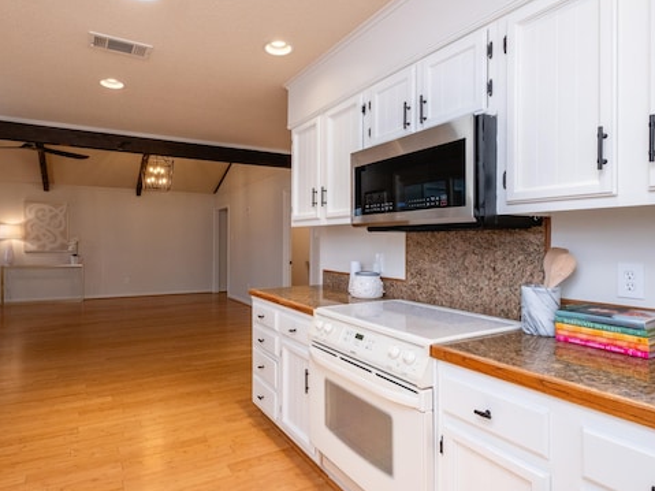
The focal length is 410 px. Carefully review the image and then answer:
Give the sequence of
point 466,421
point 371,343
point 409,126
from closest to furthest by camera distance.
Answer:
point 466,421, point 371,343, point 409,126

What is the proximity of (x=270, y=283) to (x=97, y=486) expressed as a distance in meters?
4.97

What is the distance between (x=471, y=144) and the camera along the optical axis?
5.24 feet

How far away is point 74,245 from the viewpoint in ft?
25.2

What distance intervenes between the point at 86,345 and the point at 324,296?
350 cm

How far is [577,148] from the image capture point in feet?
4.63

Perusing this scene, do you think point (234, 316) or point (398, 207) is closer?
point (398, 207)

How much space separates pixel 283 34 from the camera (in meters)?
2.29

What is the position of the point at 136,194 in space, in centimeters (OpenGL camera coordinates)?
(-408, 108, -837)

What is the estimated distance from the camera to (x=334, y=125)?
8.53ft

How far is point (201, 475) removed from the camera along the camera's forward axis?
6.96 ft

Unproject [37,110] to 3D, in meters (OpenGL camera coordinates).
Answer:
(-2.62, 1.22, -3.44)

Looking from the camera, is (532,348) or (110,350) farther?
(110,350)

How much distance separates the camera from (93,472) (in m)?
2.09

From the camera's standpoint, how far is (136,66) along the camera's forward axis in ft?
8.62

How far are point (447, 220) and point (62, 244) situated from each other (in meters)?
8.13

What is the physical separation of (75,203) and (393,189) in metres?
7.87

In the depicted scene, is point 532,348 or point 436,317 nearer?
point 532,348

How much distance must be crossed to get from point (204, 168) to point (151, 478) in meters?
6.98

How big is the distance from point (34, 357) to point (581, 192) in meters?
4.84

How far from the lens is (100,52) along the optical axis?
7.86 feet

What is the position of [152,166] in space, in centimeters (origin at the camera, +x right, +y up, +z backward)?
(-294, 133, -662)

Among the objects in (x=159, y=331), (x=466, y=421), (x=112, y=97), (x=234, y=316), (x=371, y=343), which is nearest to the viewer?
(x=466, y=421)
